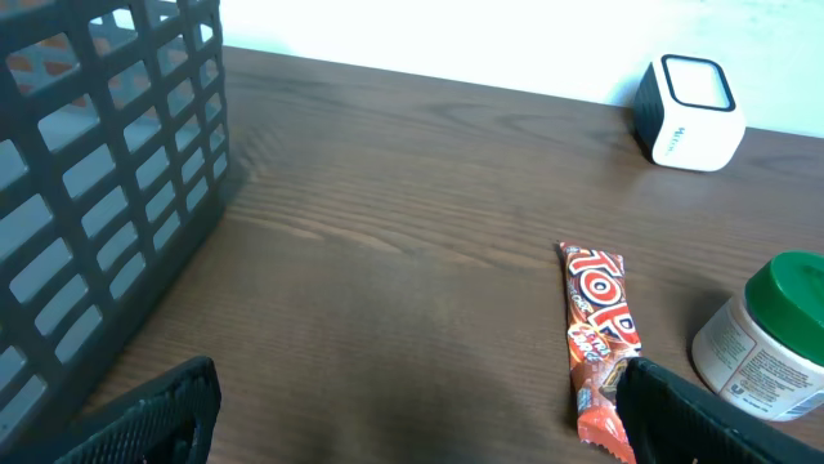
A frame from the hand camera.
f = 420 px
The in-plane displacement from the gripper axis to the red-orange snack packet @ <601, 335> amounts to 12.1 cm right and 10.6 cm down.
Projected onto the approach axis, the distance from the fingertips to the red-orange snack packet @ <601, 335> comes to 14.2 cm.
